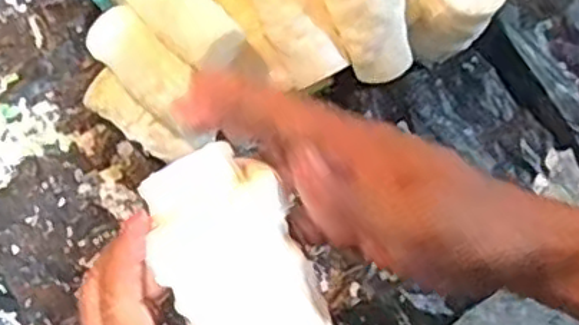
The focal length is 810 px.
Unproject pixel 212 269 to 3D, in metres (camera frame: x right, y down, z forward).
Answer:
(-0.036, 0.050, 0.377)

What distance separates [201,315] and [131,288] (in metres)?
0.04

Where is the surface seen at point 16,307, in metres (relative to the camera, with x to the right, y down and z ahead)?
(-0.233, 0.124, 0.669)

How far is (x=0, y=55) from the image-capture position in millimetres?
715

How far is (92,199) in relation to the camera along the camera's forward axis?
69.9 centimetres

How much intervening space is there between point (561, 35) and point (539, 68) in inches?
1.60

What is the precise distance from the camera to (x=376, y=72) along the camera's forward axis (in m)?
0.65

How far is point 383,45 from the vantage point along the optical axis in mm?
638

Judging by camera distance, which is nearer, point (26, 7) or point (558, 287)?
point (558, 287)

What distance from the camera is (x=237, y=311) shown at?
1.224 ft

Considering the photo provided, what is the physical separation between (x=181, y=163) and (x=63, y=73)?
376 millimetres

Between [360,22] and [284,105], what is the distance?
273mm

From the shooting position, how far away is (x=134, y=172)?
709mm

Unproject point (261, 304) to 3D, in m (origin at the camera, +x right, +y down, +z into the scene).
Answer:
(-0.013, 0.065, 0.372)

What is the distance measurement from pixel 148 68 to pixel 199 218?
0.981 feet

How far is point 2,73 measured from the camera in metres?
0.71

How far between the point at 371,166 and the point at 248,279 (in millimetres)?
77

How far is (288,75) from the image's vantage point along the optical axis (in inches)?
25.55

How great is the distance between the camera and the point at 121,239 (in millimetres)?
367
